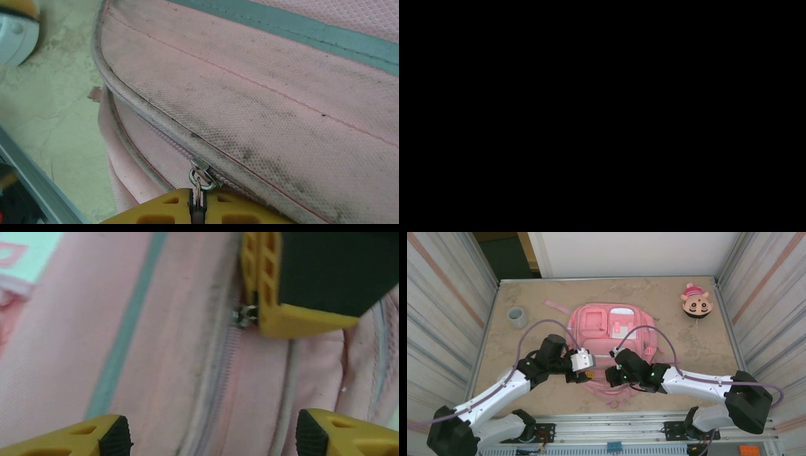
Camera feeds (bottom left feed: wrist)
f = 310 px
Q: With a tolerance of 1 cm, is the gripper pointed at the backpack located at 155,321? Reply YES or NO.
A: NO
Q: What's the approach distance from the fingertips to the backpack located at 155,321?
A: 8.4 cm
